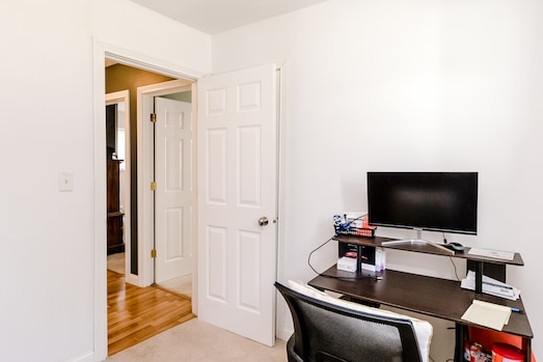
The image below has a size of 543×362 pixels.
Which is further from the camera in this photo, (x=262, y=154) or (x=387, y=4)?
(x=262, y=154)

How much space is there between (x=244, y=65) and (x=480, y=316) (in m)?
2.34

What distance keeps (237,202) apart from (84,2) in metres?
1.65

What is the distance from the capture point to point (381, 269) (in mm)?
1970

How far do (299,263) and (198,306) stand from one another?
41.9 inches

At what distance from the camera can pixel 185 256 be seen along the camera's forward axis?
3987 mm

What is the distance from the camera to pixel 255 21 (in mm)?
2617

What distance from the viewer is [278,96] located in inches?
98.7

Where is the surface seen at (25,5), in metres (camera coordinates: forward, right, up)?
(1.87, -1.36, 0.97)

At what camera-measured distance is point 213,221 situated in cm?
274

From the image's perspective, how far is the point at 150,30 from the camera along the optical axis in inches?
97.6

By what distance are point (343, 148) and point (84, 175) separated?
5.61 ft

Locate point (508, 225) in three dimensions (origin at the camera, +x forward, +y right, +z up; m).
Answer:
(1.69, 1.27, -0.24)

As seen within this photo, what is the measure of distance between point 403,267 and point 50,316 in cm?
218

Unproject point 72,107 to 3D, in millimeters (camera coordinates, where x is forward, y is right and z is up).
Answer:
(2077, -1235, 457)

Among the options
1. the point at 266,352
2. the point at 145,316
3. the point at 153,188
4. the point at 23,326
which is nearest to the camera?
the point at 23,326

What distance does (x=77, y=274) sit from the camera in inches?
83.7

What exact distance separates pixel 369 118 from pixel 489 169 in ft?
2.48

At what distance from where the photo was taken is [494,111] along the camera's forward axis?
1722 millimetres

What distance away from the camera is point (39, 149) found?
1.94m

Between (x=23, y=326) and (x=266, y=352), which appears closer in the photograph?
(x=23, y=326)

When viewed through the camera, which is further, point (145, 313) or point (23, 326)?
point (145, 313)

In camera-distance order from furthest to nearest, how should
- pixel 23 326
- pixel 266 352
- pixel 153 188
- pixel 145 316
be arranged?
pixel 153 188 → pixel 145 316 → pixel 266 352 → pixel 23 326
